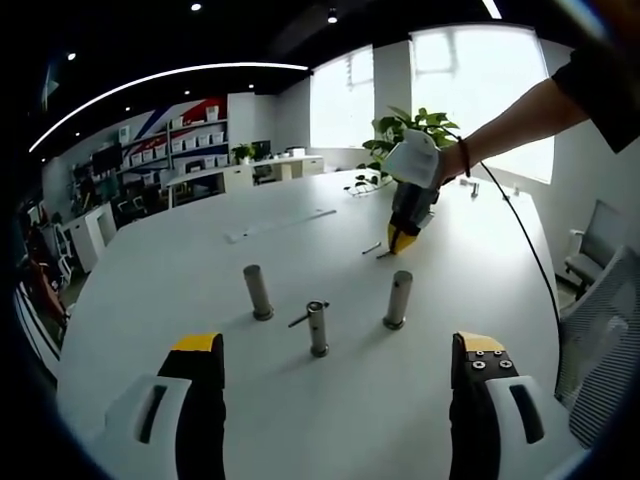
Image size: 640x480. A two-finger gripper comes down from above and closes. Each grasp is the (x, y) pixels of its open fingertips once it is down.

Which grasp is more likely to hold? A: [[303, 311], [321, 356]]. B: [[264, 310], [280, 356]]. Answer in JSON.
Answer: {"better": "A", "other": "misses"}

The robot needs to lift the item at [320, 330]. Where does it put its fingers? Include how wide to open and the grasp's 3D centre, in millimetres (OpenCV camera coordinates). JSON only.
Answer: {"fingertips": [[300, 311], [329, 356]], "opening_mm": 59, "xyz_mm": [-18, 77, 173]}

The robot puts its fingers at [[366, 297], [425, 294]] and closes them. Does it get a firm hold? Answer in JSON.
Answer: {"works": true}

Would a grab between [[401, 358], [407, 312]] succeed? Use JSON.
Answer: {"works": false, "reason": "misses"}

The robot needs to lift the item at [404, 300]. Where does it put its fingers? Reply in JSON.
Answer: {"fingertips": [[384, 285], [409, 316]]}

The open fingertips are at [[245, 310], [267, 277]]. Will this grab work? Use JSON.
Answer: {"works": true}

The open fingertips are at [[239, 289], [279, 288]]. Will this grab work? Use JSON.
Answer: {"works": true}

